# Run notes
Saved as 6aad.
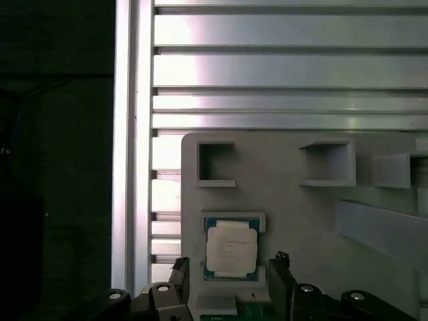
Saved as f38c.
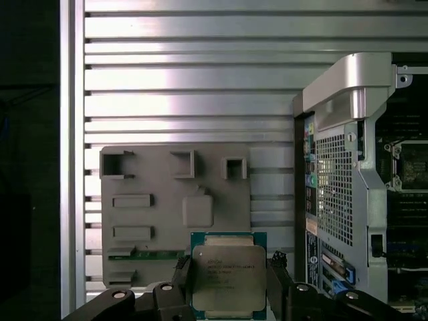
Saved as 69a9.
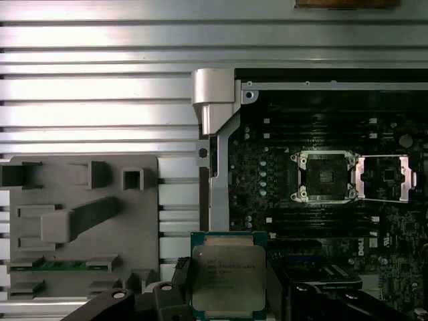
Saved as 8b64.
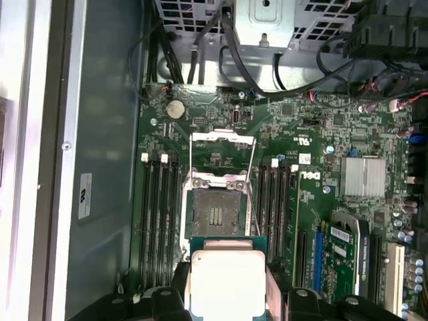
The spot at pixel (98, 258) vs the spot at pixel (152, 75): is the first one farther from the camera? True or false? False
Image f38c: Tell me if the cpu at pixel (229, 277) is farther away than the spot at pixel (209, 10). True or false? False
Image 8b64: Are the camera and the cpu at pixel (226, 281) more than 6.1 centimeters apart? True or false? True
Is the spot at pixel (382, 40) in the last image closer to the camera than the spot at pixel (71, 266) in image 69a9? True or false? True
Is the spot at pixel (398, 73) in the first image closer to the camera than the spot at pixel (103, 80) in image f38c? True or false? True
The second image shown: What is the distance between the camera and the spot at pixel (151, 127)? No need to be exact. 40 centimeters
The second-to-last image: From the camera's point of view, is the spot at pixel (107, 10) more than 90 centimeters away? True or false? False
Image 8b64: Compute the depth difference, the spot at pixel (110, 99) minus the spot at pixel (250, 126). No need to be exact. -8 centimeters
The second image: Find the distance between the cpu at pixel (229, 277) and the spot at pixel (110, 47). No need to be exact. 38 centimeters
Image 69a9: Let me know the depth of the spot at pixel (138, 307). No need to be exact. 10 centimeters
